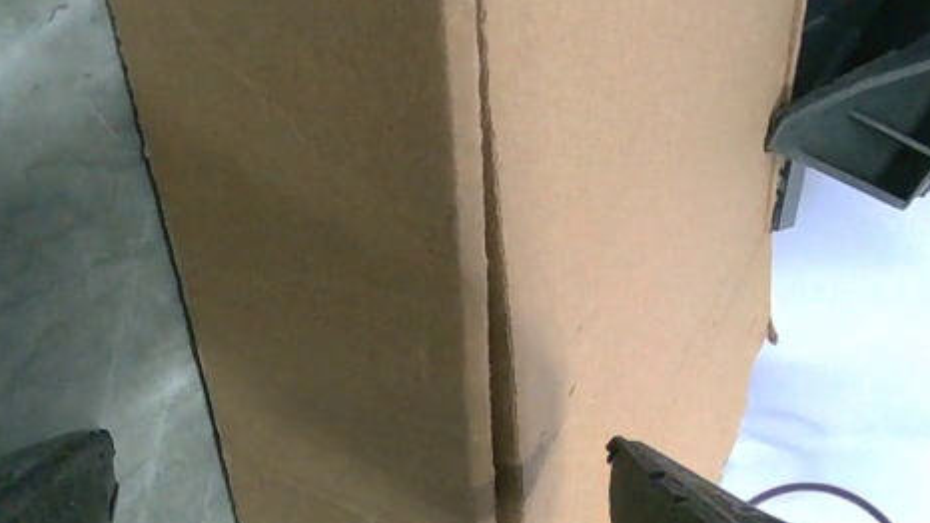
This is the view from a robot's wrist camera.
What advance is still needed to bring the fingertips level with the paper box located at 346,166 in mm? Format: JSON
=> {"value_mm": 17}
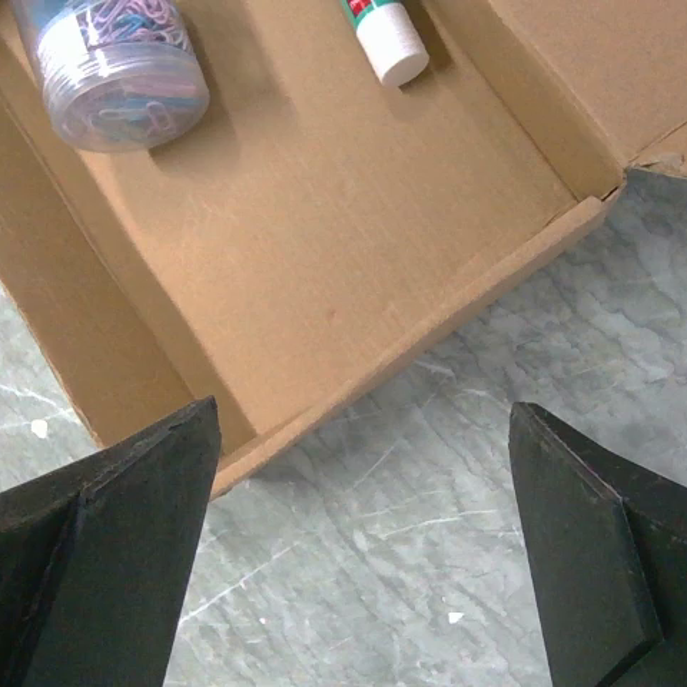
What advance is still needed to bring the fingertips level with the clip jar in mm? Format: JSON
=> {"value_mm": 128}
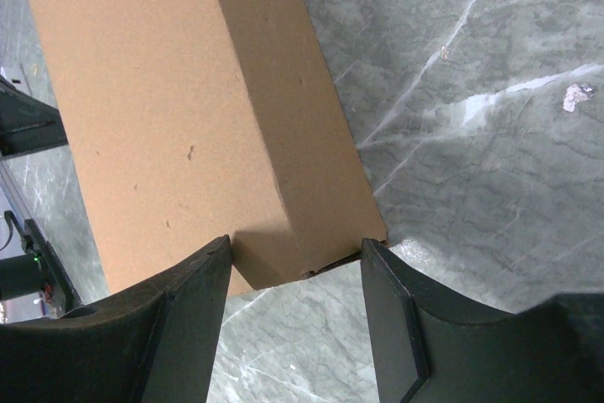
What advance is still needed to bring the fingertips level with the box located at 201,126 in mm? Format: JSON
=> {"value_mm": 39}
